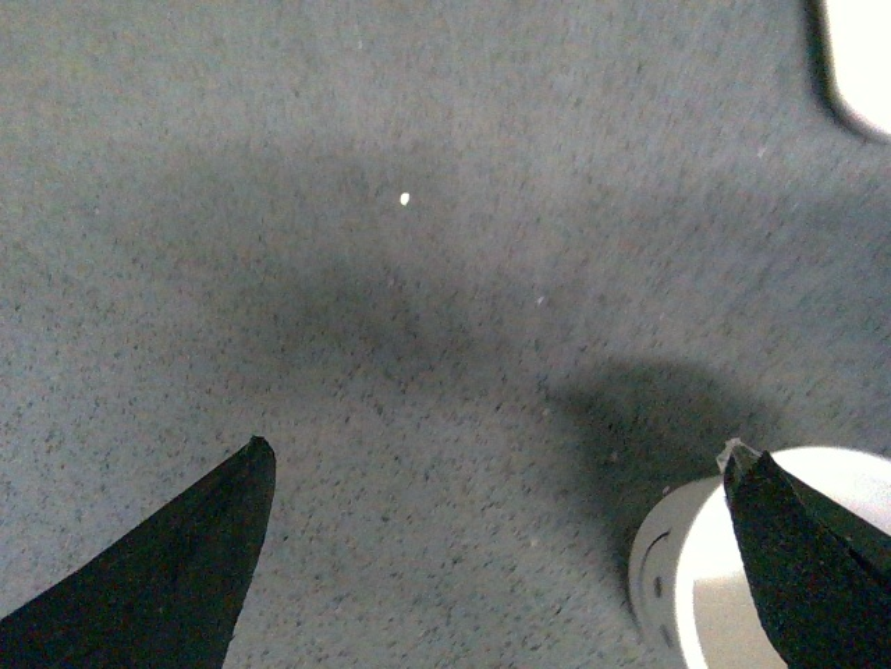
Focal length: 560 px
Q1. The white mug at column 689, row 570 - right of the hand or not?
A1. Yes.

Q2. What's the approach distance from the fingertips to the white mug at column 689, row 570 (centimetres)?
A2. 2.5 centimetres.

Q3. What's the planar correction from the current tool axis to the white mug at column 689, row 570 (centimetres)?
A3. Right by 6.0 centimetres, then down by 6.3 centimetres.

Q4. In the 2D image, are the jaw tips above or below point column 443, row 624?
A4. Above.

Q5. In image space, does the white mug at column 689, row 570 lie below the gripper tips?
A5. Yes.

